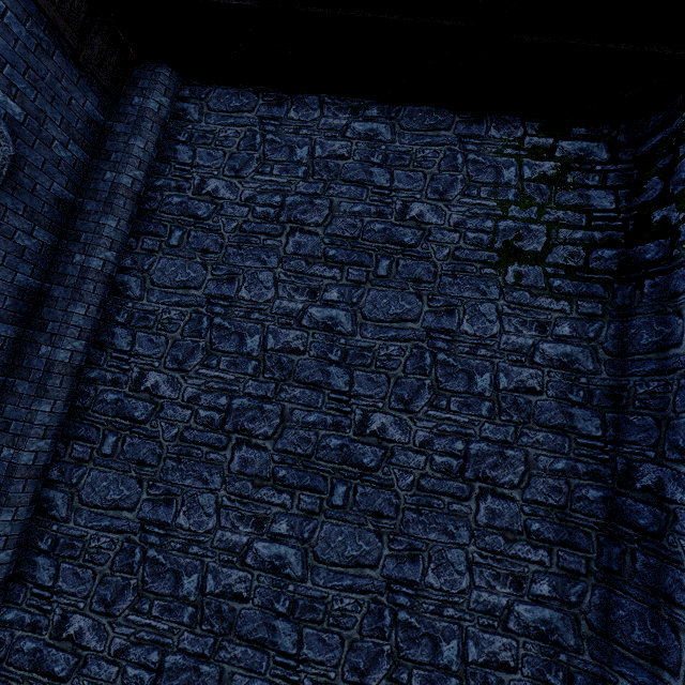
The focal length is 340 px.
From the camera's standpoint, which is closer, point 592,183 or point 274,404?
point 274,404

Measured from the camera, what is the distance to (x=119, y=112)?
19.5 ft

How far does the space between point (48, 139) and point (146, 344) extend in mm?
3262

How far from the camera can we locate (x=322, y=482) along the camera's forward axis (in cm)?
486

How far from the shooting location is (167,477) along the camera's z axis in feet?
16.4

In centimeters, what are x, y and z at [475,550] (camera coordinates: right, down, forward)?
(178, 278, 458)

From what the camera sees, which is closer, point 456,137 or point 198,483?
point 198,483

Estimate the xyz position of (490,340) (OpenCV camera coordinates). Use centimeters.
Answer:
(222, -2, 513)

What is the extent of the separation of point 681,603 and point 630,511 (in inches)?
36.5

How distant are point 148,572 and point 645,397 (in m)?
7.07

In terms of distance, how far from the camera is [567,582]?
174 inches

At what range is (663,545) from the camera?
154 inches

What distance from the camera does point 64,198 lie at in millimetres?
5434

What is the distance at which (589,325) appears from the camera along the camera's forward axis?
5.07 meters

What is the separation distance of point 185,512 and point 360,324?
146 inches

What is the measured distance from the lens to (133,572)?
4.76 metres

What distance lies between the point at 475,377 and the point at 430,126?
436 centimetres

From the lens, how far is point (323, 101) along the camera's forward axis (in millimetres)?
6164

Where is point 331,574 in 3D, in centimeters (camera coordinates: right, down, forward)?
(-15, 312, 462)

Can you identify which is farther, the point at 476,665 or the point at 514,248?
the point at 514,248

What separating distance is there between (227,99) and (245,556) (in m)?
7.62
